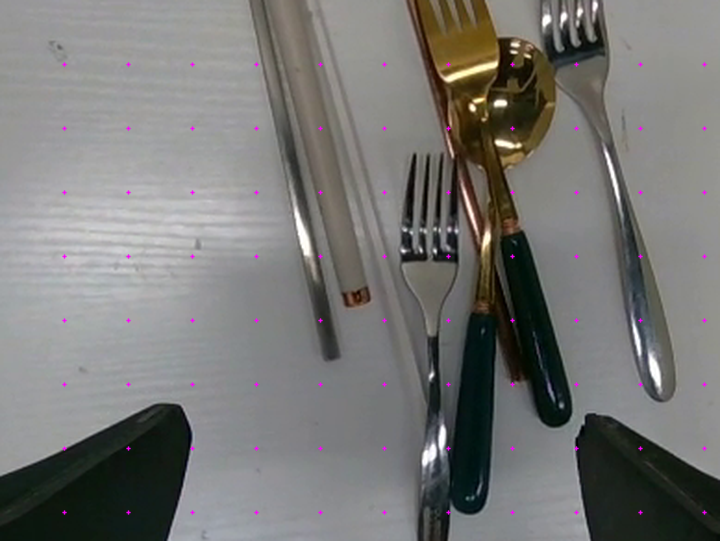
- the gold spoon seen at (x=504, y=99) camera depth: 0.262 m
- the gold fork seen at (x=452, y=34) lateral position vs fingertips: 0.021 m right
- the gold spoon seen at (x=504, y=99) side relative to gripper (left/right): Right
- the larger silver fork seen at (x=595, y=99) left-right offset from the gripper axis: 0.078 m right
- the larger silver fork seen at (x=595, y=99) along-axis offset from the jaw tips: 0.174 m
